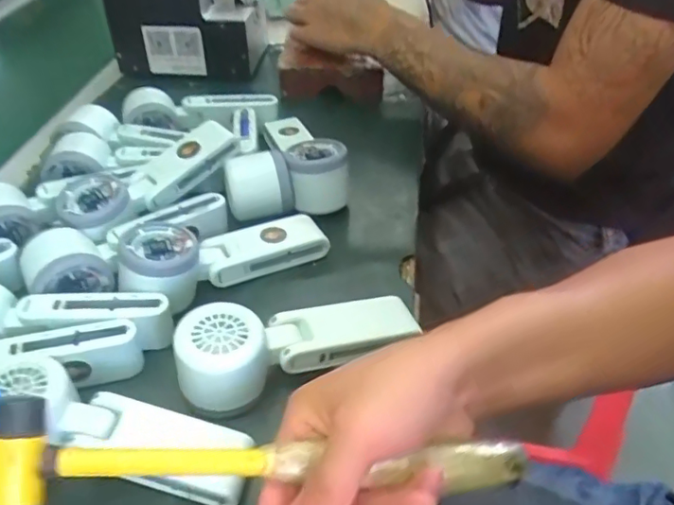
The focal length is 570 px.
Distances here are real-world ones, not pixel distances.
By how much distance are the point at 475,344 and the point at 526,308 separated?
0.053 meters

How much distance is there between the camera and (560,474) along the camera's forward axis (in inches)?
20.62

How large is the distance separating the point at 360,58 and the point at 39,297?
484 mm

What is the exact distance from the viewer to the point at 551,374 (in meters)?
0.330

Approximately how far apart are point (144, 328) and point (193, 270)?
0.059m

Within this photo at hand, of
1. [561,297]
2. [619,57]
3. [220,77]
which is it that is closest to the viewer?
[561,297]

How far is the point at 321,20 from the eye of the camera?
70.1 centimetres

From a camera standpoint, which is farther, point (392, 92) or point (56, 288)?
point (392, 92)

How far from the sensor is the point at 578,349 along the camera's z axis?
0.338m

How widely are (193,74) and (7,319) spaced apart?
1.572 feet

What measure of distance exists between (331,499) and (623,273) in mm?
243

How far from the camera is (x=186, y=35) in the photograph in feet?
2.424

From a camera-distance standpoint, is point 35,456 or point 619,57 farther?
point 619,57

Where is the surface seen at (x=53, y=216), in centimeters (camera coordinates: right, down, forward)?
(-24.7, -3.2, 48.2)

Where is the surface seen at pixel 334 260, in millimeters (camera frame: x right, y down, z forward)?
(-2, 7, 484)

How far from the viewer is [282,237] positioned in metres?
0.469

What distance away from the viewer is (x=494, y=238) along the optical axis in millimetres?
746

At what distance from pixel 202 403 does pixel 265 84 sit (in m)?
0.635

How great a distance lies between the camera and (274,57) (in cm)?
89.3

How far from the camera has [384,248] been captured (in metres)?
0.496

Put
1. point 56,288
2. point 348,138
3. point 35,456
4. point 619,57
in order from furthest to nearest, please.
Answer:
point 348,138
point 619,57
point 56,288
point 35,456

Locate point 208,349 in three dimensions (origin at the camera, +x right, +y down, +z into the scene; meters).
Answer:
(-0.078, 0.059, 0.343)

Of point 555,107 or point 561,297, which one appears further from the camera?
point 555,107
